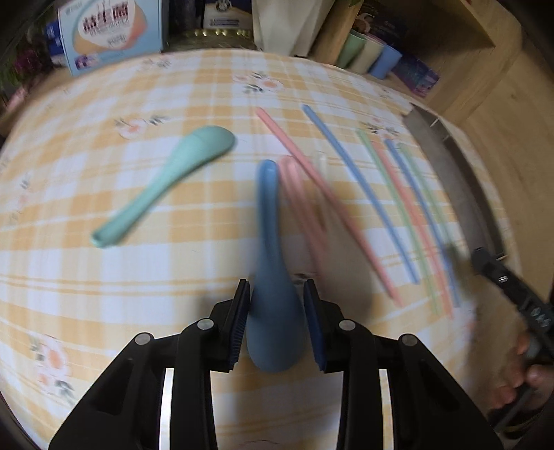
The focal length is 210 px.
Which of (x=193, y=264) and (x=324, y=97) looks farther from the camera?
(x=324, y=97)

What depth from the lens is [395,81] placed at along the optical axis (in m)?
0.456

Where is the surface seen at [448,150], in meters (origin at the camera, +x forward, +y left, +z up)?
(0.268, -0.311, 0.144)

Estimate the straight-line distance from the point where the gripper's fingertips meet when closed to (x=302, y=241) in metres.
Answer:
0.041

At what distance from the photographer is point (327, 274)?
149 millimetres

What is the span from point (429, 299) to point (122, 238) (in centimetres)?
27.0

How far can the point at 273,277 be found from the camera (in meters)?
0.132

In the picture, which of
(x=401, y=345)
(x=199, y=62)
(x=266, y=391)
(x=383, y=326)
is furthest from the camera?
(x=199, y=62)

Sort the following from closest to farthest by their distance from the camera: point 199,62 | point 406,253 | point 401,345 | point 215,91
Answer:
1. point 401,345
2. point 406,253
3. point 215,91
4. point 199,62

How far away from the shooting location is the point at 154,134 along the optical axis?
0.165 meters

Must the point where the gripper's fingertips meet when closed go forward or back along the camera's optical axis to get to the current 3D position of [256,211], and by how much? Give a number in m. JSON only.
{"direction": "forward", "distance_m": 0.026}

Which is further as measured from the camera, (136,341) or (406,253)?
(406,253)

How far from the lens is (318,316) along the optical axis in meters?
0.085

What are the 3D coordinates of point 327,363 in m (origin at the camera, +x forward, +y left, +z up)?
(0.064, -0.019, -0.048)

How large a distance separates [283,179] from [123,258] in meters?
0.139

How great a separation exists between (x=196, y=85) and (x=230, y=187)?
0.545 feet

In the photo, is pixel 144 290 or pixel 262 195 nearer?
pixel 144 290

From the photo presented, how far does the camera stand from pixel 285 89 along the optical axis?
23.4 cm

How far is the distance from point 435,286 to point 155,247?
0.834ft

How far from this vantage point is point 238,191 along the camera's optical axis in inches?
6.28

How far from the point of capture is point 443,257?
18.6 cm

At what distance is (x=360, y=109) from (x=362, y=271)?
0.789ft

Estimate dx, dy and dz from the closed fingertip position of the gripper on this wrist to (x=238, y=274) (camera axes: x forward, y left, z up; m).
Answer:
(0.005, 0.024, 0.006)

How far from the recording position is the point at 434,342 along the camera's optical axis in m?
0.144

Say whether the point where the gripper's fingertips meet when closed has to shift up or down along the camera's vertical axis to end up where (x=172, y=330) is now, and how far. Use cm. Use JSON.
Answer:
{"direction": "down", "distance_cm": 2.8}

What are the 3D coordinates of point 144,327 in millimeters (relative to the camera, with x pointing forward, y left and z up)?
(108, 84, -62)

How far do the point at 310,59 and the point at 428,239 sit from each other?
1.394 ft
